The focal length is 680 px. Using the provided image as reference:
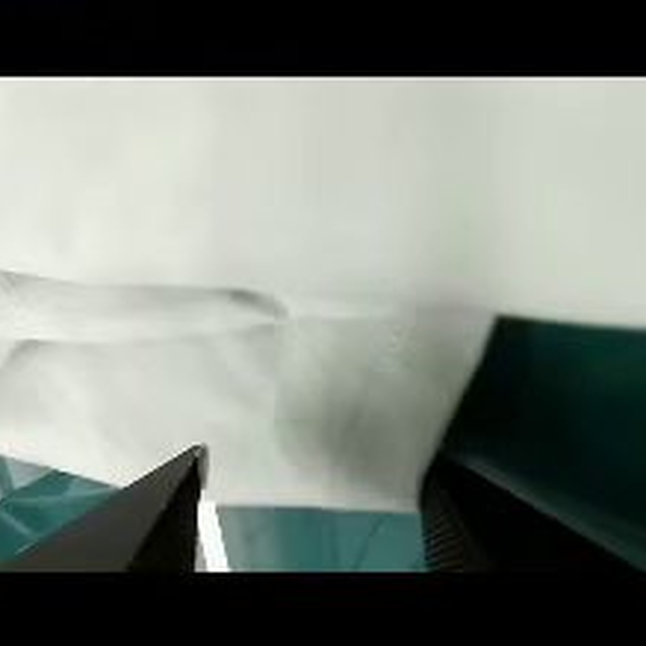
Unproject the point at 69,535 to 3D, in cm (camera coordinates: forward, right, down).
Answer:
(11.2, -4.4, 3.7)

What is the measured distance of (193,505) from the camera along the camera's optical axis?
146mm

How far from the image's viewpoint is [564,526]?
0.117m

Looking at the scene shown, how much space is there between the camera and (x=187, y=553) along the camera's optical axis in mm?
143

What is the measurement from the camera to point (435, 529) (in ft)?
0.491

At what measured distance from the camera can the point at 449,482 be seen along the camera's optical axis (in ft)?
0.462

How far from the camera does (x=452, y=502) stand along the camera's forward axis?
13.5 cm

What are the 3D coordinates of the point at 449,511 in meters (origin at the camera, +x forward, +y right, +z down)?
(0.137, 0.026, 0.038)

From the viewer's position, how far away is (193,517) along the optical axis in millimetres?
146

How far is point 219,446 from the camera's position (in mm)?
181

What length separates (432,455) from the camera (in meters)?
0.154

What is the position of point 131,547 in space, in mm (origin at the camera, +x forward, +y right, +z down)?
(111, -32, 38)
